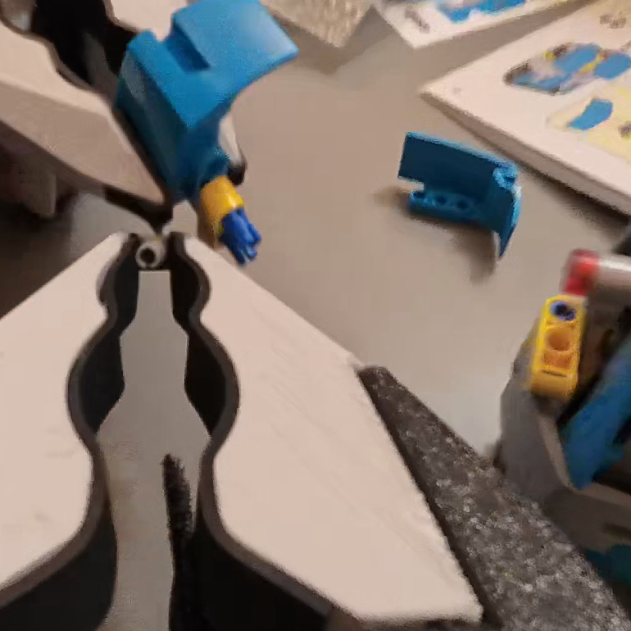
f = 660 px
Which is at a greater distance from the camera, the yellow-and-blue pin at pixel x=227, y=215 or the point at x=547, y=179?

point at x=547, y=179

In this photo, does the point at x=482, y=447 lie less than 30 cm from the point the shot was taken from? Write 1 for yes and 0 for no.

1

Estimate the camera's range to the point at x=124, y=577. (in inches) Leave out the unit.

7

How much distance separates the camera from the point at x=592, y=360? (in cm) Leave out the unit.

14

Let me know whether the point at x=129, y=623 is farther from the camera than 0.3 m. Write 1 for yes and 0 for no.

0

